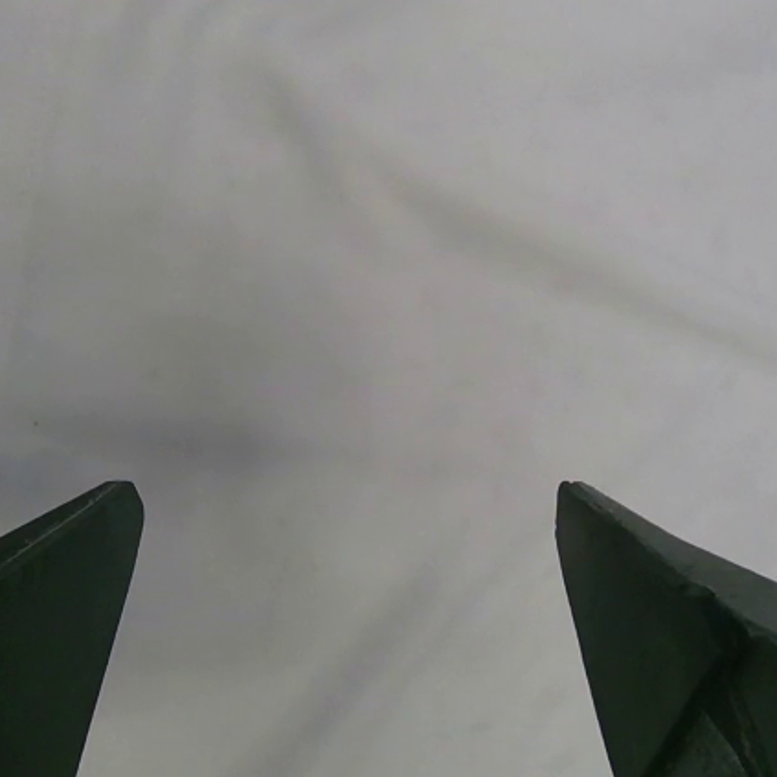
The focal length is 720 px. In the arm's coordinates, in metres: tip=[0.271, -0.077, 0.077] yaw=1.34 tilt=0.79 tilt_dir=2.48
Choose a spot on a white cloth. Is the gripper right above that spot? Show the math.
White cloth: pixel (359, 237)
Spot straight below the gripper: (263, 428)
Gap right in the image ≈ 0.030 m
Gap up in the image ≈ 0.056 m
Image right, in the arm's axes = (cos(yaw), sin(yaw)) = (cos(1.34), sin(1.34)) = (0.229, 0.973)
Image up, in the arm's axes = (-sin(yaw), cos(yaw)) = (-0.973, 0.229)
Move = gap right × image right + gap up × image up = 0.030 × (0.229, 0.973) + 0.056 × (-0.973, 0.229) = (-0.048, 0.042) m
New position = tip + move = (0.271, -0.077) + (-0.048, 0.042) = (0.223, -0.035) m
Distance to move = √((-0.048)² + 0.042²) = 0.064 m
Lined up (within 0.02 m)? 0.064 ≥ 0.02, so no
